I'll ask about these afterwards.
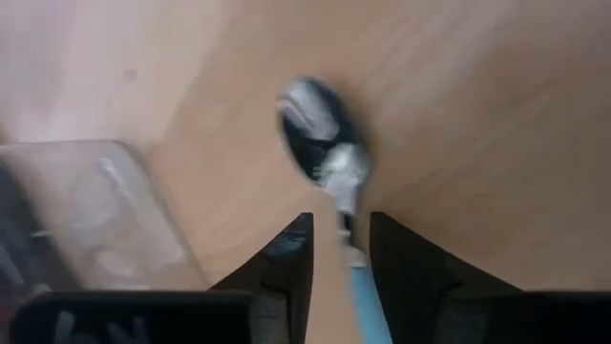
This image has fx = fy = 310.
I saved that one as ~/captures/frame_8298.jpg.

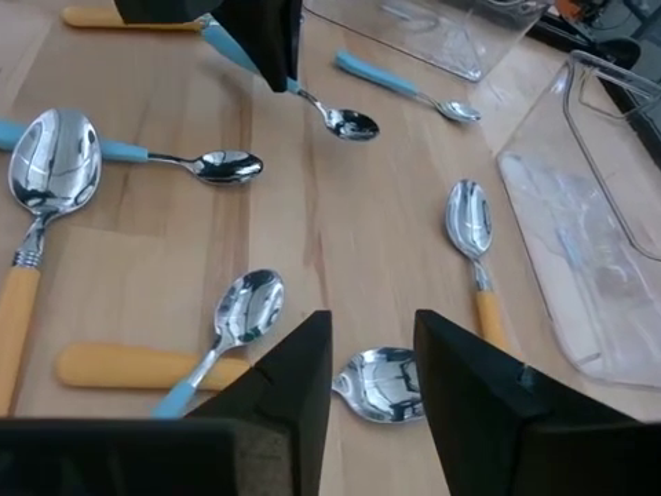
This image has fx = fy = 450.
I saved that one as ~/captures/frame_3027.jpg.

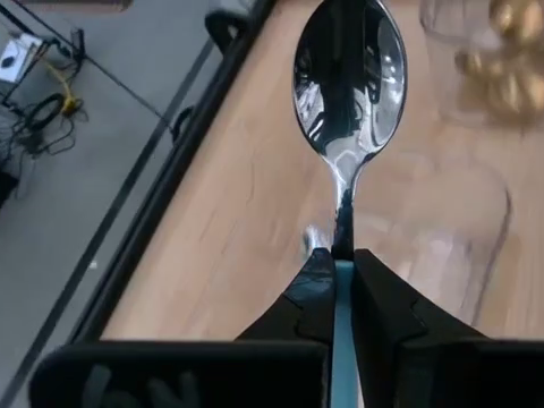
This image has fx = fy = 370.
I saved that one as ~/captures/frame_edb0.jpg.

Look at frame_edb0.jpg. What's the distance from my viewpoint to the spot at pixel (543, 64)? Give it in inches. roughly 11.6 in
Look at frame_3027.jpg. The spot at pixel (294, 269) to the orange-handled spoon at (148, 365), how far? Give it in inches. roughly 3.9 in
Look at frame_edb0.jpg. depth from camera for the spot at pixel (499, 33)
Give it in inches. roughly 12.4 in
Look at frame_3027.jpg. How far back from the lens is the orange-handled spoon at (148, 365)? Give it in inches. roughly 7.8 in
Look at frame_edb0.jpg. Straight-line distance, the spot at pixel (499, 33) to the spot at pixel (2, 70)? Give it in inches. roughly 120.8 in
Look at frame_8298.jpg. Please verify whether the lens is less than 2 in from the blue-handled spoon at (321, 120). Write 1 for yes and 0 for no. 0
